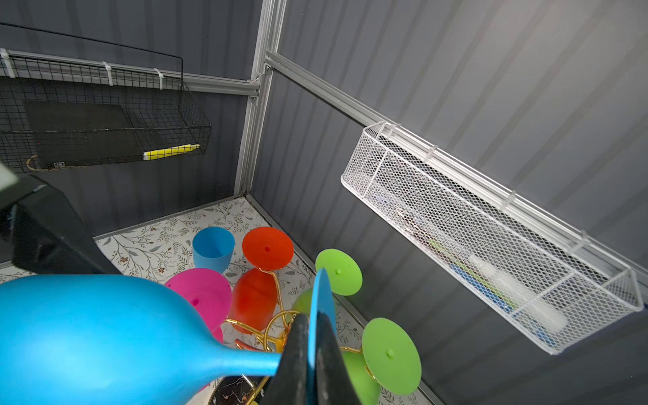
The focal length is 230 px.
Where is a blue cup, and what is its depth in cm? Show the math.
Location: (212, 243)
Edges: (192, 244), (232, 252)
Size in the image = √((232 − 192)² + (252 − 244)²) = 41 px
Physical size ≈ 8.5 cm
Distance = focal length × physical size / size in the image = 230 × 8.5 / 41 = 47.7 cm
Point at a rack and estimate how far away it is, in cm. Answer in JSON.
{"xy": [554, 296], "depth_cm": 28.4}
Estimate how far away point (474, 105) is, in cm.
38.9
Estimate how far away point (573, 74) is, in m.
0.309
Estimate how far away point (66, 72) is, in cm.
40.8
